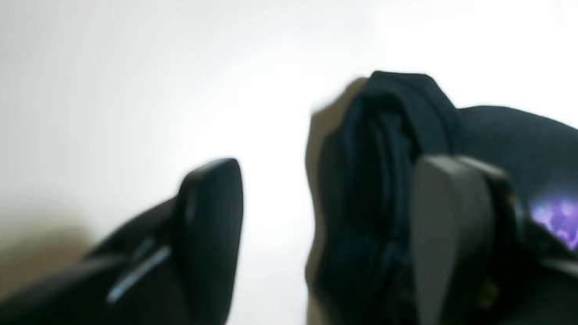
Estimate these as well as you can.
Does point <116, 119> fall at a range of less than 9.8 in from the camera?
Yep
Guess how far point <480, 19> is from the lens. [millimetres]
~280 mm
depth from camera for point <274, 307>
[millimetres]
~160 mm
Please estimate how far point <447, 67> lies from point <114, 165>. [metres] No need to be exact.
~0.19 m
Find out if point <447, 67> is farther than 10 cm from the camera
Yep
